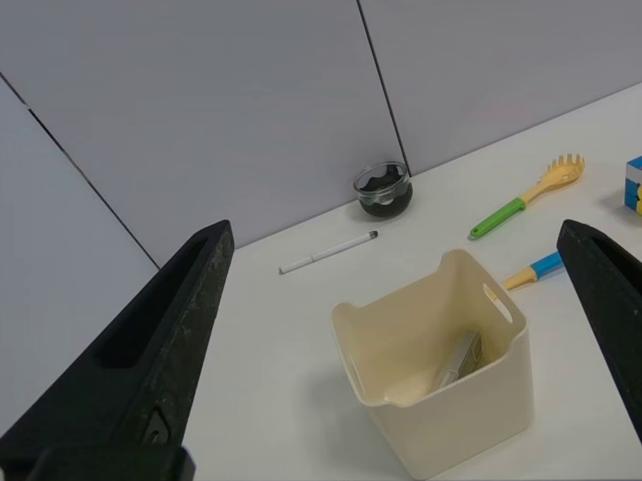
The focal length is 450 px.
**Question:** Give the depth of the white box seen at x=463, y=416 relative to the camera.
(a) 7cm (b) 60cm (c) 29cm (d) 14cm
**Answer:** c

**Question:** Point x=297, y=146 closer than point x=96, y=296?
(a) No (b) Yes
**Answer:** a

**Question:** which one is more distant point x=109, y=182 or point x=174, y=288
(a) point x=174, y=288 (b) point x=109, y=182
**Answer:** b

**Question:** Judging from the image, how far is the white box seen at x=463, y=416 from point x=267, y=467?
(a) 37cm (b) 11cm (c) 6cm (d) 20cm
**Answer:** d

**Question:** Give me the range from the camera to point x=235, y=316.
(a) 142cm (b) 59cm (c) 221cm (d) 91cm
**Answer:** b

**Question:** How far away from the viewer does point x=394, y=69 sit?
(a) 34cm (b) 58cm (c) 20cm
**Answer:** b

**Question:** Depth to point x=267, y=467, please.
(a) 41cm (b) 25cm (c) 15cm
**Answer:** a

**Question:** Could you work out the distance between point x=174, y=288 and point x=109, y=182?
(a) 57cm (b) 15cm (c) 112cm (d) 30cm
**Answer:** a

